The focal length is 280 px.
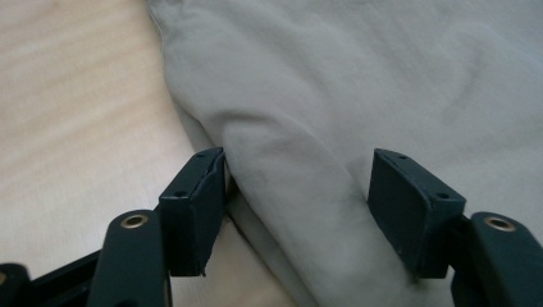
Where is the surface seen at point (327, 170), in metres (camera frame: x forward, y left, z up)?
(0.097, -0.019, -0.006)

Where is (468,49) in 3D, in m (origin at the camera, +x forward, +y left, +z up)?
(0.143, -0.102, 0.054)

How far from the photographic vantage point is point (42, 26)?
0.513 ft

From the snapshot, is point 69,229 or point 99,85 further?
point 99,85

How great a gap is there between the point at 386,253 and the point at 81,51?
0.172 metres

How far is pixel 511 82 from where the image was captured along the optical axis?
0.421 ft

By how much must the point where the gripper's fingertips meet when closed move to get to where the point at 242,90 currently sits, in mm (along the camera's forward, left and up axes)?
(1, 21, 34)

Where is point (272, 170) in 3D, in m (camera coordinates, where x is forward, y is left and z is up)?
(0.094, 0.000, -0.006)

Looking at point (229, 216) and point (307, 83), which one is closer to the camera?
point (229, 216)

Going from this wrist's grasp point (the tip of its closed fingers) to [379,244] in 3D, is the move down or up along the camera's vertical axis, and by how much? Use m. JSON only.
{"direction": "down", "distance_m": 0.021}

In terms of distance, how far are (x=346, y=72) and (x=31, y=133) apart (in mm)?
143

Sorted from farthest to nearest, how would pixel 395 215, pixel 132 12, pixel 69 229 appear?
pixel 132 12
pixel 69 229
pixel 395 215

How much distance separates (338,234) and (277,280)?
0.077ft

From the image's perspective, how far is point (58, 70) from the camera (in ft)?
0.458

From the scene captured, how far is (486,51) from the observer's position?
141mm

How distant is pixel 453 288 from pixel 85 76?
0.171m

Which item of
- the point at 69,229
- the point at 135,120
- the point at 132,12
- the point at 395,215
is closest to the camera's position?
the point at 395,215

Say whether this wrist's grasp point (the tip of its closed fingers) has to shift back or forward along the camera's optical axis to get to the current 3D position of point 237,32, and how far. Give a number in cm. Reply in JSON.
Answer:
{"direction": "forward", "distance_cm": 2.5}

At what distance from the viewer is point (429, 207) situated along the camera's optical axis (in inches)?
2.67

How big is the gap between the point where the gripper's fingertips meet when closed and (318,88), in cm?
3.8

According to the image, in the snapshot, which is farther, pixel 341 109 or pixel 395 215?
pixel 341 109

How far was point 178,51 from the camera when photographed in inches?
5.07

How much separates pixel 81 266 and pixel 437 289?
0.306 ft

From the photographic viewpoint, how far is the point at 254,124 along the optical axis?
101mm

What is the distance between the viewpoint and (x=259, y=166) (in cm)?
9.4

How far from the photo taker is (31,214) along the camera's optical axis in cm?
10.4

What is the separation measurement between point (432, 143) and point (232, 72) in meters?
0.087
